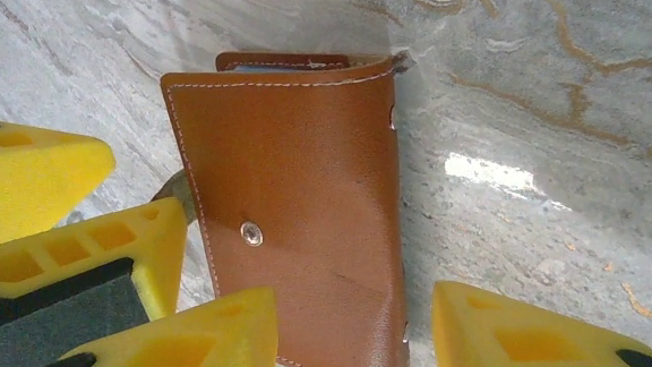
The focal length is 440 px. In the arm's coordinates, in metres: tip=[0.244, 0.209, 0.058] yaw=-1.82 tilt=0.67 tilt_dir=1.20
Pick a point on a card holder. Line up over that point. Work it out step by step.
Card holder: pixel (286, 137)
Spot straight below the gripper: (454, 213)
Error right in the image ~ -0.038 m
Error up in the image ~ 0.024 m
Image right, in the arm's axes = (cos(yaw), sin(yaw)) = (cos(-1.82), sin(-1.82)) = (-0.247, -0.969)
Image up, in the arm's axes = (-sin(yaw), cos(yaw)) = (0.969, -0.247)
Move = error right * image right + error up * image up = -0.038 * (-0.247, -0.969) + 0.024 * (0.969, -0.247) = (0.033, 0.031) m
Goal = tip + move = (0.244, 0.209) + (0.033, 0.031) = (0.277, 0.240) m
Distance to move = sqrt(0.033**2 + 0.031**2) = 0.045 m
Lined up before the move (within 0.02 m)? 0.045 >= 0.02, so no
